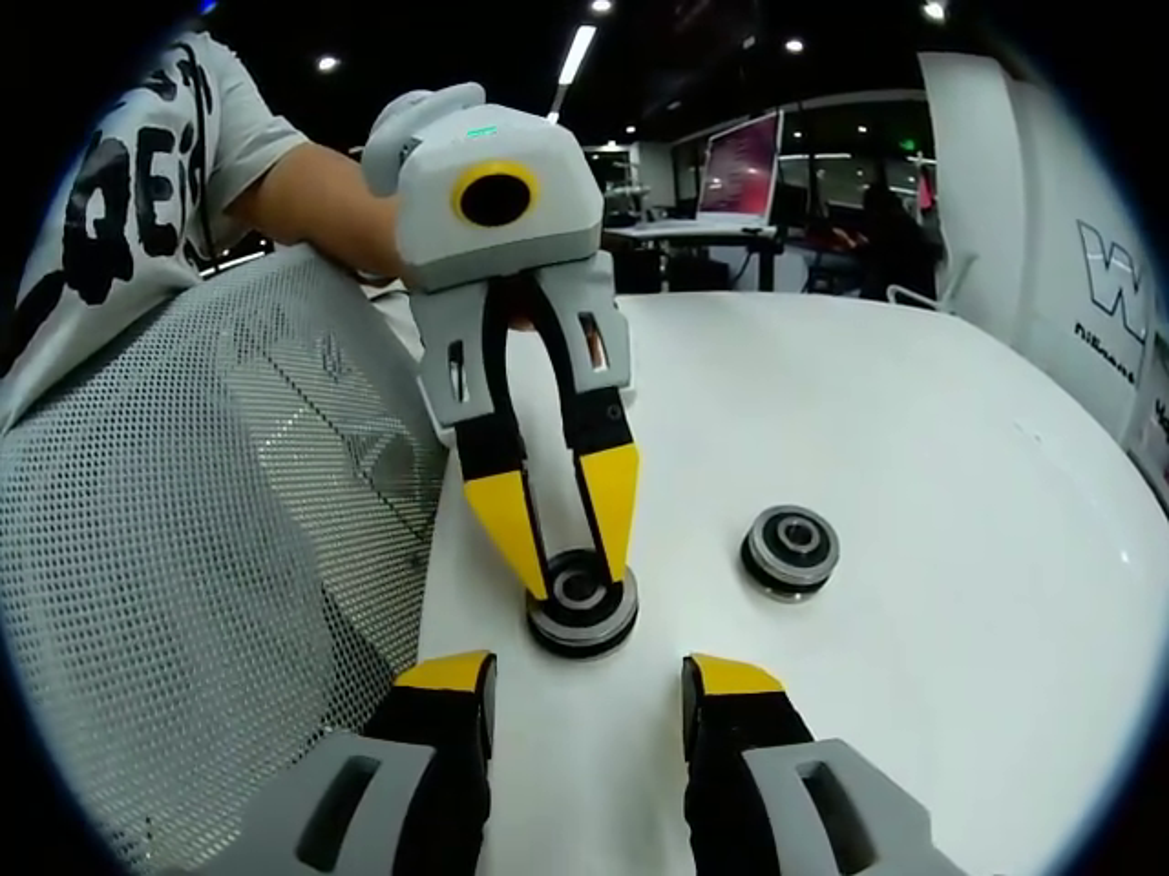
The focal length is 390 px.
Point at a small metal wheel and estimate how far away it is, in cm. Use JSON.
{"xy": [587, 615], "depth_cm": 12.8}
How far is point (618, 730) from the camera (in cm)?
10.8
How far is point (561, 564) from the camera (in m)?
0.15
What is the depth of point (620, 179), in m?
3.35
